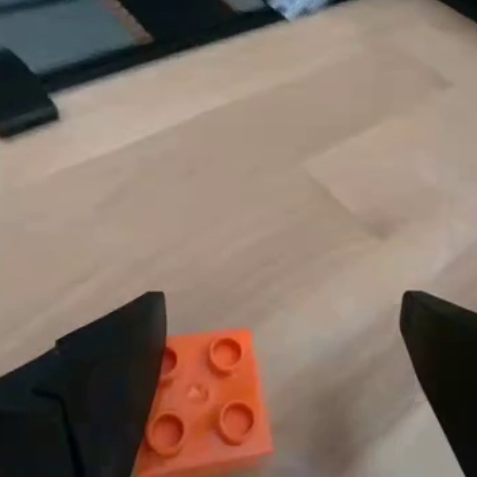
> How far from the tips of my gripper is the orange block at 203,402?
30 mm
